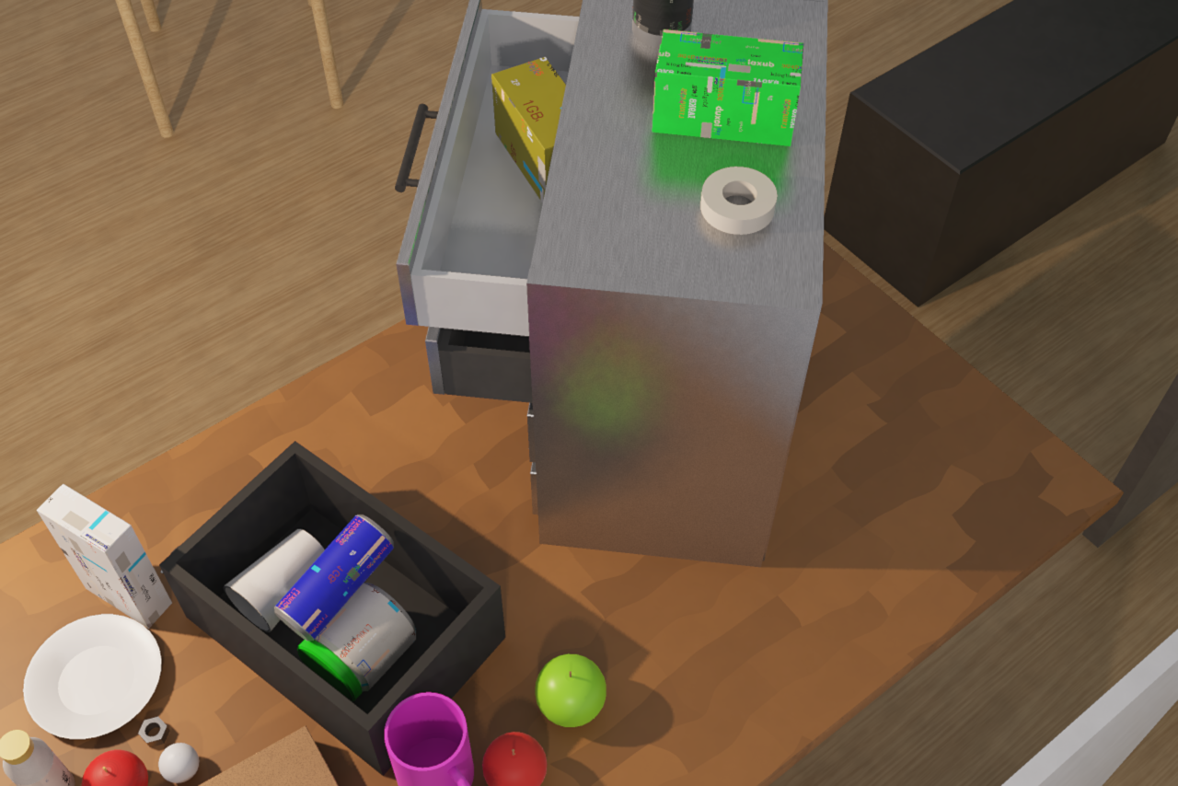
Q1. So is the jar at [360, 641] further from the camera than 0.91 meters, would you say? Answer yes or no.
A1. Yes.

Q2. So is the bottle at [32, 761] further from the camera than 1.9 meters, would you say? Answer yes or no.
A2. No.

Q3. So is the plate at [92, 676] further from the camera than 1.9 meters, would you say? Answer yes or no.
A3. No.

